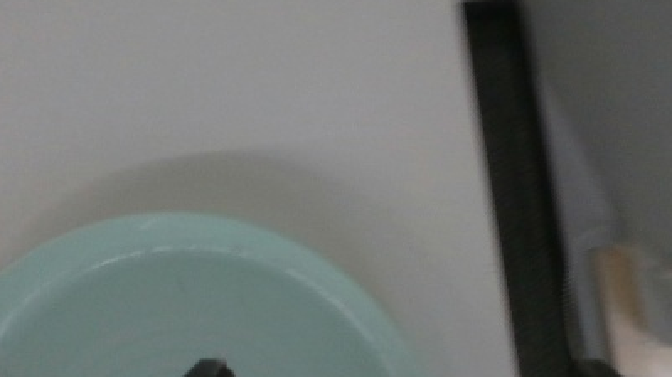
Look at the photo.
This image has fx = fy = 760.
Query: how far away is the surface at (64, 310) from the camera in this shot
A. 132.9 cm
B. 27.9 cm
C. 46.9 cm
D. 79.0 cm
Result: B. 27.9 cm
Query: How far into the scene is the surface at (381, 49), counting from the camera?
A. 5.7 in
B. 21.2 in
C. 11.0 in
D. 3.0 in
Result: C. 11.0 in
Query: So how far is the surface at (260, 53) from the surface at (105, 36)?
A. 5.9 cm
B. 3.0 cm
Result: A. 5.9 cm
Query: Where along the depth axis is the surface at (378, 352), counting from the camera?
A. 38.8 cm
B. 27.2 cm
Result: B. 27.2 cm
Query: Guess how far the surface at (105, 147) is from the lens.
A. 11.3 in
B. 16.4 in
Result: A. 11.3 in
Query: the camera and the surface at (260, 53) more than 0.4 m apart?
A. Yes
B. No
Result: B. No
